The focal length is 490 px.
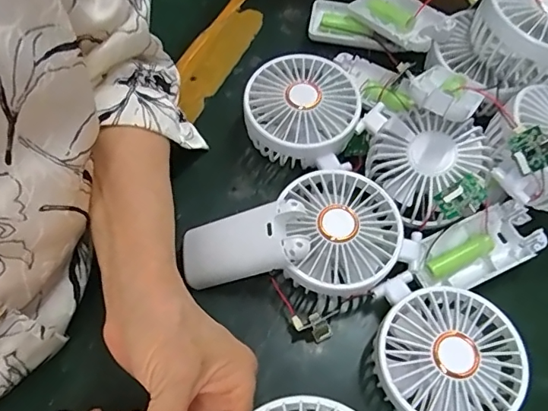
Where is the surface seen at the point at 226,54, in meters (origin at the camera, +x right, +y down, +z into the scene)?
(-0.043, -0.135, 0.448)

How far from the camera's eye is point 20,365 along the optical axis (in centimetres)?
26.9

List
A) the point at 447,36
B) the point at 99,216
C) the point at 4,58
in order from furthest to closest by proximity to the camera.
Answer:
the point at 447,36
the point at 99,216
the point at 4,58

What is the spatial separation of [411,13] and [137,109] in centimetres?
24.8

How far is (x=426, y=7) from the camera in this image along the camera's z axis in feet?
1.376

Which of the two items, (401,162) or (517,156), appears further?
(401,162)

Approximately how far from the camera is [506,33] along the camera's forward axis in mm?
353

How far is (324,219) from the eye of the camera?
323 mm

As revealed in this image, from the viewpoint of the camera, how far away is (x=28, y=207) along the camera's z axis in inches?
9.55

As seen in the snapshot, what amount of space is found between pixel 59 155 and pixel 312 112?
18.9 cm

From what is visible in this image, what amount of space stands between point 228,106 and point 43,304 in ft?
0.722

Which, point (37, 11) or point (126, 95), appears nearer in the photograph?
point (37, 11)

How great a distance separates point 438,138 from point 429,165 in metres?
0.021

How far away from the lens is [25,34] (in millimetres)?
213

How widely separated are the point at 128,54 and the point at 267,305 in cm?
19.1

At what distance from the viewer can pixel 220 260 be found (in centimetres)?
32.9

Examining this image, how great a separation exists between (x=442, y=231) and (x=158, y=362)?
0.225 m

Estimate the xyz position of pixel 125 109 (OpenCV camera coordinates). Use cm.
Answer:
(-9.7, -6.2, 32.1)

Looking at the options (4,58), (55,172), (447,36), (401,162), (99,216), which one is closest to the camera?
(4,58)

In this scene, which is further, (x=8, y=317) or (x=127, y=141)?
(x=127, y=141)

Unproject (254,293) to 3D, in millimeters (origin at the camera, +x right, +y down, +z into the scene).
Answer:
(-14, 63, 343)

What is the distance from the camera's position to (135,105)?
0.325m

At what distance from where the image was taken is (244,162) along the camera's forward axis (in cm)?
39.4
